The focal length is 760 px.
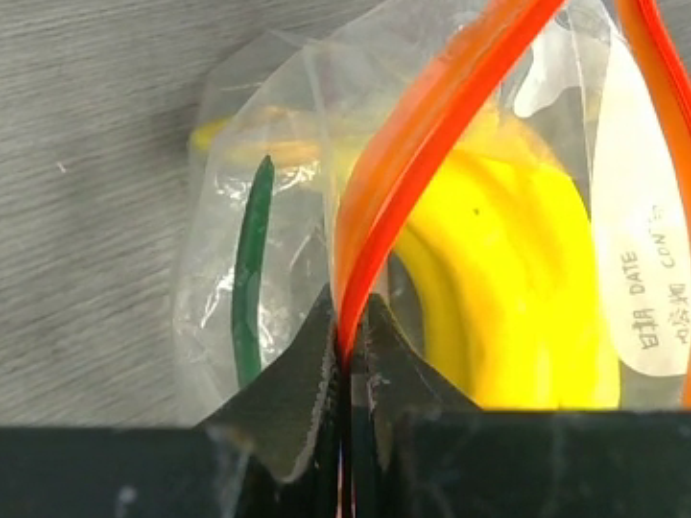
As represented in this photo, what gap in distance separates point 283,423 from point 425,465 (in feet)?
0.17

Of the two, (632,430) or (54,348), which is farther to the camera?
(54,348)

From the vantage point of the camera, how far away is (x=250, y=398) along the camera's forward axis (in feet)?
0.30

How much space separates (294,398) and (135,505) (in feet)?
0.20

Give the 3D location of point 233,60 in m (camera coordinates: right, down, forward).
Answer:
(-0.043, -0.077, 0.291)

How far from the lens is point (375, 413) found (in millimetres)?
86

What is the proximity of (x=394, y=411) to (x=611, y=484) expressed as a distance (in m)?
0.06

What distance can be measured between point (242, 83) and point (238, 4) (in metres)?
0.03

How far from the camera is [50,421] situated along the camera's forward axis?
26.0 cm

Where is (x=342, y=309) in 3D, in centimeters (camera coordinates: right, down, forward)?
(0.0, 0.7, 11.2)

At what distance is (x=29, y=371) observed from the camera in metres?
0.26

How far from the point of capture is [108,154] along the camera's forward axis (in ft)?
0.88

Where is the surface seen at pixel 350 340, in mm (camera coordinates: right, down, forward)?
(1, 12, 116)

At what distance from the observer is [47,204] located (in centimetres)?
25.8

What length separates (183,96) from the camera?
11.08 inches

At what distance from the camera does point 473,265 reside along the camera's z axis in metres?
0.24

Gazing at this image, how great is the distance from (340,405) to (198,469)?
0.07 metres

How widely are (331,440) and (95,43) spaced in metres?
0.23

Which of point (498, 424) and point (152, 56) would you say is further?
point (152, 56)

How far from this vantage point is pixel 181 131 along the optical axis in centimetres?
28.1
